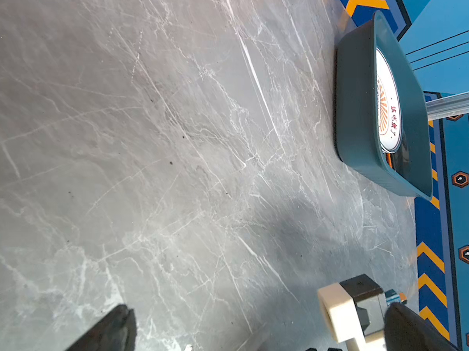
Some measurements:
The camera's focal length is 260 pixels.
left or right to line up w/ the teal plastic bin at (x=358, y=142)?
right

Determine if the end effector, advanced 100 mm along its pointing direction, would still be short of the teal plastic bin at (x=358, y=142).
Yes

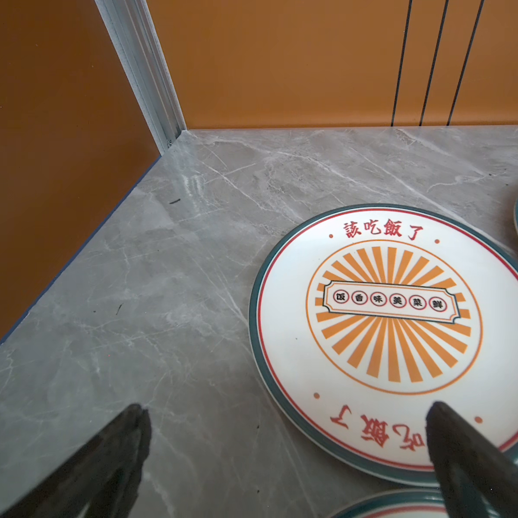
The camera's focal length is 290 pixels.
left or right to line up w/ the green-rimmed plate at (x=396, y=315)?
right

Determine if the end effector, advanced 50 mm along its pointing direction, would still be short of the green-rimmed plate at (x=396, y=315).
Yes

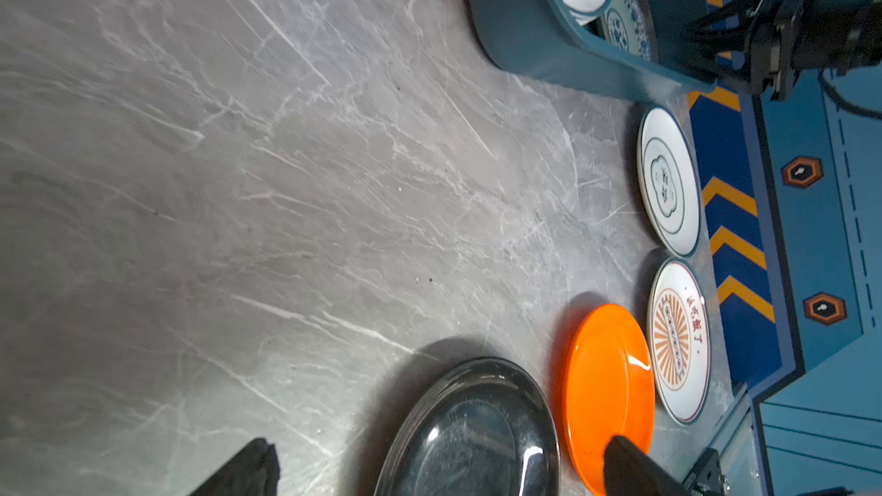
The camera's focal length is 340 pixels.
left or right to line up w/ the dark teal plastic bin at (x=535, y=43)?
right

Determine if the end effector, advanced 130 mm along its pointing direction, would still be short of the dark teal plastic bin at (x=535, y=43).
Yes

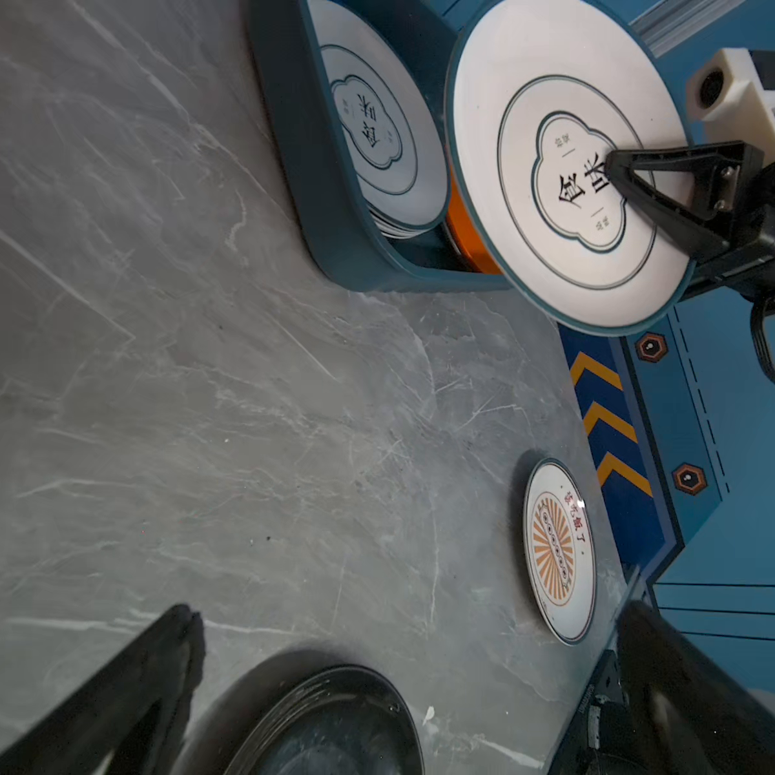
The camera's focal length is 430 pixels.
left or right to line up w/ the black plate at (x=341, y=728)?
left

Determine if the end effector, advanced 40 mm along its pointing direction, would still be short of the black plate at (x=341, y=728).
Yes

